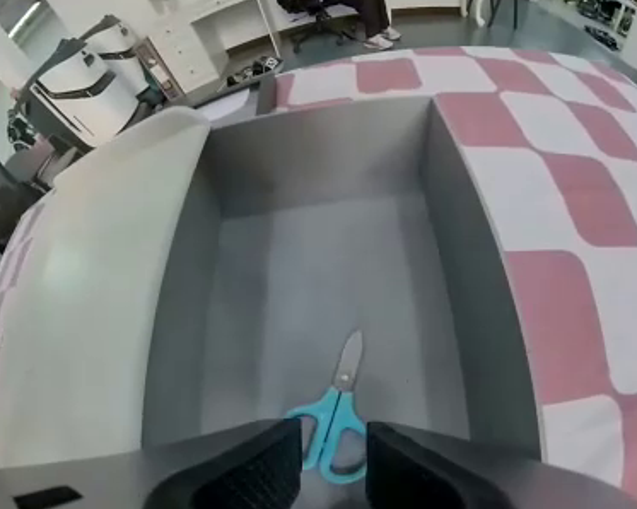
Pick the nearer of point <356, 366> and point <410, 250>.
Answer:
Point <356, 366>
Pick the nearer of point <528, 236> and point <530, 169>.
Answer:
Point <528, 236>
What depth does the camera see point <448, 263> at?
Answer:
12.6 cm
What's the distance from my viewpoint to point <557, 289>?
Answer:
11.0 cm
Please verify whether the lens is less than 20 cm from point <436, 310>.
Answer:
Yes
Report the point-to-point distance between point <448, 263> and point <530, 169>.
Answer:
10.9 cm
